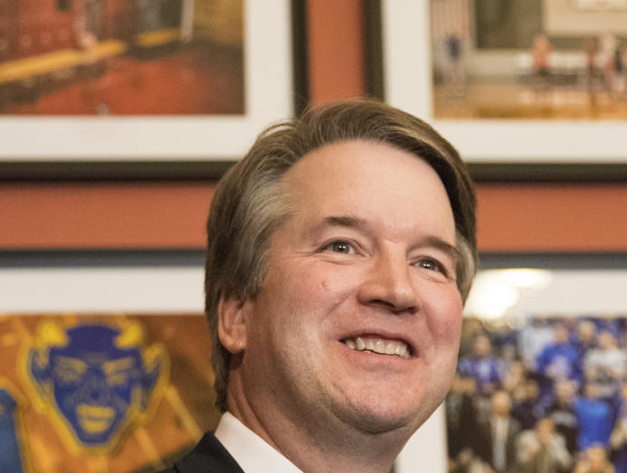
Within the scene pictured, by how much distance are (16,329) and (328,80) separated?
76 centimetres

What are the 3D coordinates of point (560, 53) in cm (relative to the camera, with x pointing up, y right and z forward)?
(36, 49, 242)

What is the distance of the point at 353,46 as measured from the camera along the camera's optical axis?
241 cm

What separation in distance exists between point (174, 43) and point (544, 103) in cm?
74

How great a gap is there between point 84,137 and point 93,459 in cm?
60

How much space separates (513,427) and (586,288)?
0.99 ft

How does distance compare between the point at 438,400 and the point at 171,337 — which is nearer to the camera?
the point at 438,400

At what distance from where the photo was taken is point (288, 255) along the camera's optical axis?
5.55 feet

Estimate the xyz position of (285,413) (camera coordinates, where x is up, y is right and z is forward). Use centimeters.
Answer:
(-24, -4, 162)

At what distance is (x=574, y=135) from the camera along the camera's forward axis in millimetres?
2377

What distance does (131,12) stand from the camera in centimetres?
237

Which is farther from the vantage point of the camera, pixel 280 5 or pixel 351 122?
pixel 280 5

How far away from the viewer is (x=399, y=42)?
2.39m

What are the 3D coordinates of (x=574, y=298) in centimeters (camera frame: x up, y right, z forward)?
(-12, 50, 230)

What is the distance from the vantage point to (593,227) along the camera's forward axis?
237cm

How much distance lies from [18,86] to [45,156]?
0.50ft

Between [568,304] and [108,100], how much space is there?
96 cm

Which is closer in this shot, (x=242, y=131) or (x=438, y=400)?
(x=438, y=400)

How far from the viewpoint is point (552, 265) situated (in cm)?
231

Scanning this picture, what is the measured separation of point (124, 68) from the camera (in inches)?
92.4

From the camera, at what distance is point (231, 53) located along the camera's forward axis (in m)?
2.37
